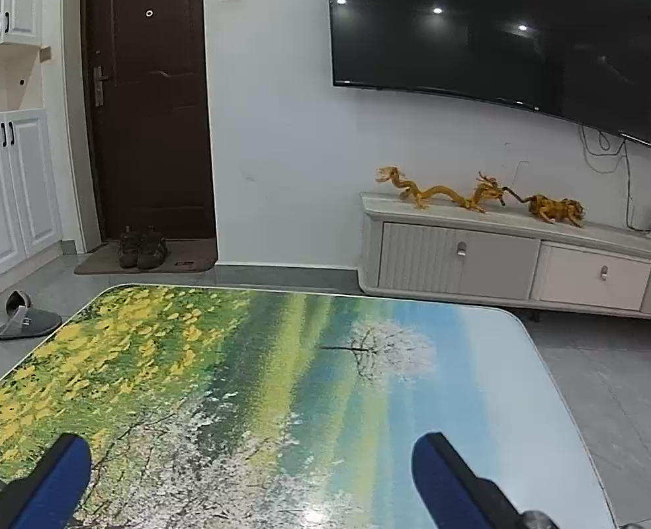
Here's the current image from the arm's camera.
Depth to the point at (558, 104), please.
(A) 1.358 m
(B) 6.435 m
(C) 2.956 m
(A)
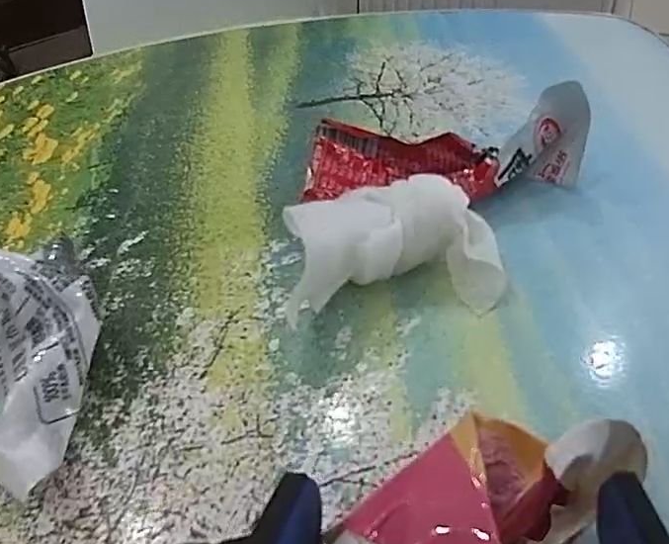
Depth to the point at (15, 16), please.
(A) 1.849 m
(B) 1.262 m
(A)
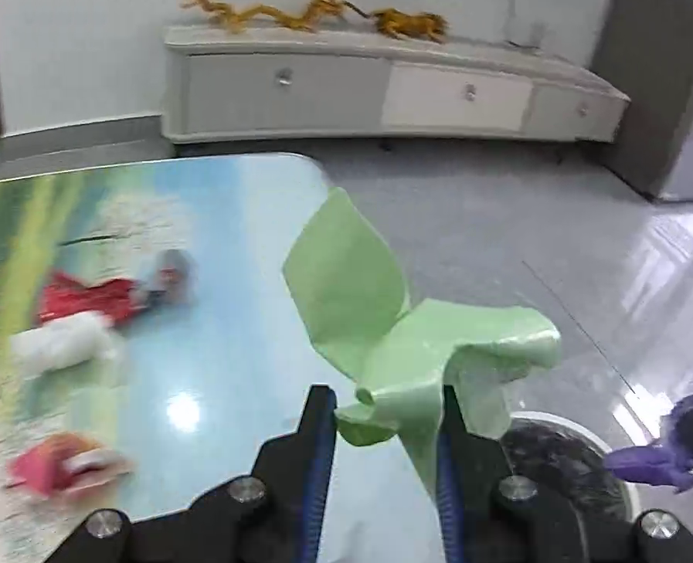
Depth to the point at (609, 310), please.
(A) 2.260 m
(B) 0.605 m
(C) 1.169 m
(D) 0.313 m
(C)
